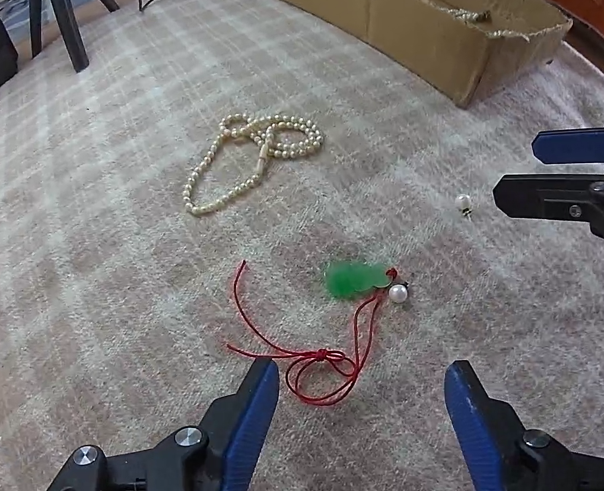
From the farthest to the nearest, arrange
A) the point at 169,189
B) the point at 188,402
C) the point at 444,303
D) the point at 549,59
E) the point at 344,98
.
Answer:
1. the point at 549,59
2. the point at 344,98
3. the point at 169,189
4. the point at 444,303
5. the point at 188,402

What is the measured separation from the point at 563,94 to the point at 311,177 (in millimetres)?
264

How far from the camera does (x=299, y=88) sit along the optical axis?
23.3 centimetres

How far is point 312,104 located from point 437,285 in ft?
0.453

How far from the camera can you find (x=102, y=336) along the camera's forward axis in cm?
15.3

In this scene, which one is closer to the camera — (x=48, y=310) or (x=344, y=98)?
(x=48, y=310)

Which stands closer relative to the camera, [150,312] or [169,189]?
[150,312]

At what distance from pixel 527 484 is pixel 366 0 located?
11.64 inches

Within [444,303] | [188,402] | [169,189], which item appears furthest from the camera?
[169,189]

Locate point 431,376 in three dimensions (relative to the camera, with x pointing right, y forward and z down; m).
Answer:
(0.055, 0.144, 0.057)

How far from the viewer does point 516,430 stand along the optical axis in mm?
68

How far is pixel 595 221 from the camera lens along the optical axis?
9.7cm

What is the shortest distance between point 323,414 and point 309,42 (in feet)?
0.874

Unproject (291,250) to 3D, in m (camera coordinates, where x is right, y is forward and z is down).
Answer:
(-0.005, 0.174, 0.002)

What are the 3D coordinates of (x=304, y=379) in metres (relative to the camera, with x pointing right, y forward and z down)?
(0.000, 0.144, 0.055)

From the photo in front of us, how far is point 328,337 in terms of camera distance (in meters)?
0.153

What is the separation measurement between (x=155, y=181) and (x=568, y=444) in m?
0.258

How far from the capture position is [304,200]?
0.614 ft

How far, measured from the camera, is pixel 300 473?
12.5cm

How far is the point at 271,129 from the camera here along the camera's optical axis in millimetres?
208

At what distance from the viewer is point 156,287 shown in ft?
0.540

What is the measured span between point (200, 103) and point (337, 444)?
0.217 m

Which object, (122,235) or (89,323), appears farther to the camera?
(122,235)
